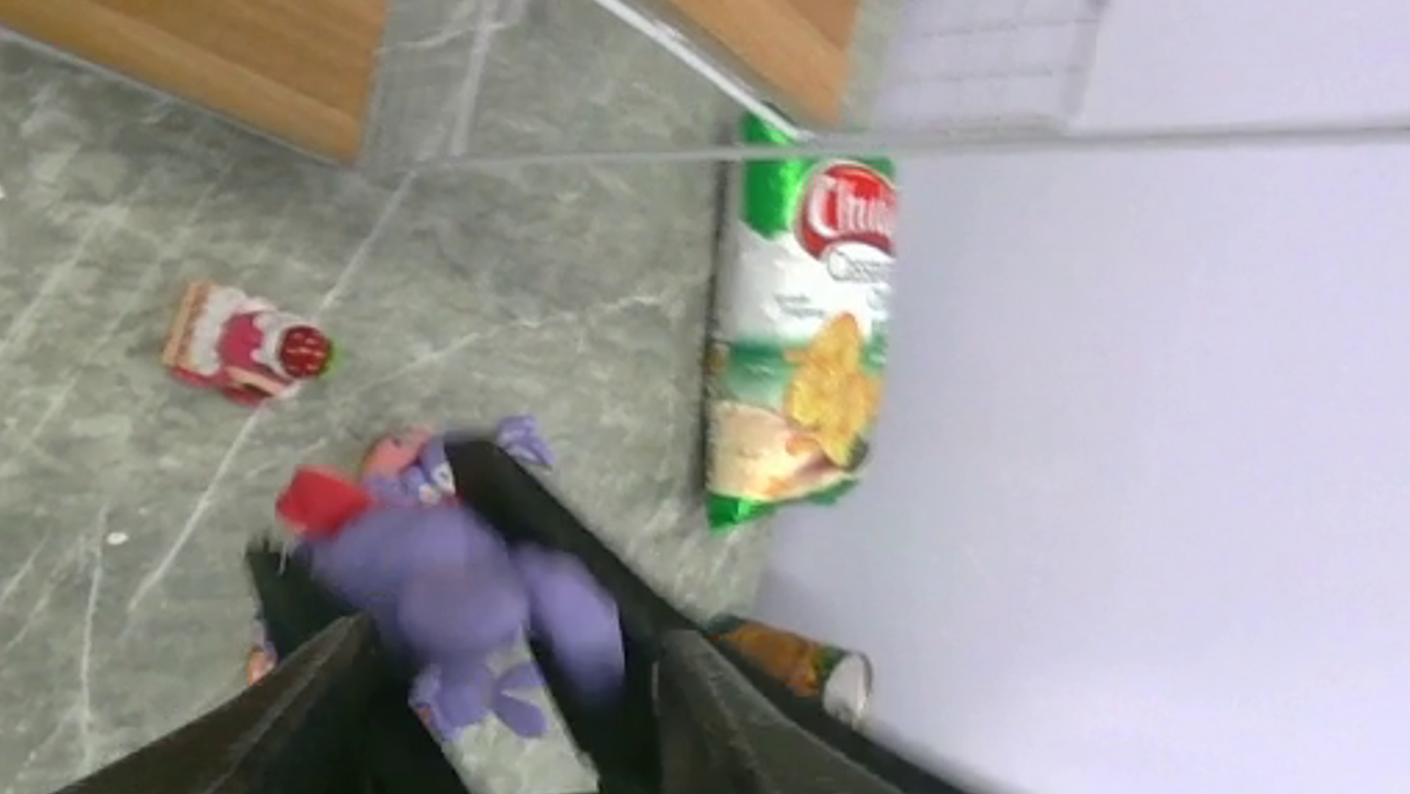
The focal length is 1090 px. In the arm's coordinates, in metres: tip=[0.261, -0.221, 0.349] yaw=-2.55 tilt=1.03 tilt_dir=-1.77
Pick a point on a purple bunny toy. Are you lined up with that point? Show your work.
Purple bunny toy: at (448, 592)
Going straight down, the gripper lands at: (426, 615)
Error right in the image ~ 0.002 m
Error up in the image ~ 0.003 m
Image right, in the arm's axes = (cos(yaw), sin(yaw)) = (cos(-2.55), sin(-2.55)) = (-0.830, -0.558)
Image up, in the arm's axes = (-sin(yaw), cos(yaw)) = (0.558, -0.830)
Move = error right * image right + error up * image up = 0.002 * (-0.830, -0.558) + 0.003 * (0.558, -0.830) = (0.000, -0.004) m
New position = tip + move = (0.261, -0.221) + (0.000, -0.004) = (0.261, -0.225) m
Length of the move = sqrt(0.000**2 + (-0.004)**2) = 0.004 m
Lined up (within 0.02 m)? 0.004 < 0.02, so yes
